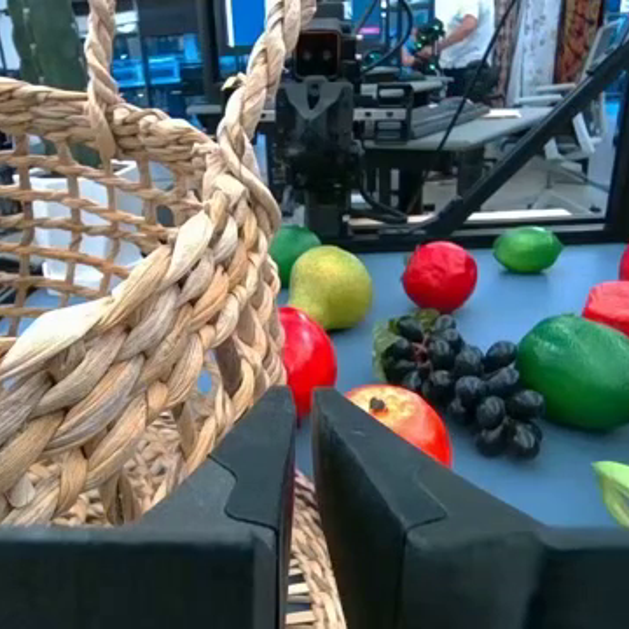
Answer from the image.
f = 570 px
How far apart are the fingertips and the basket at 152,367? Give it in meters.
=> 0.040 meters
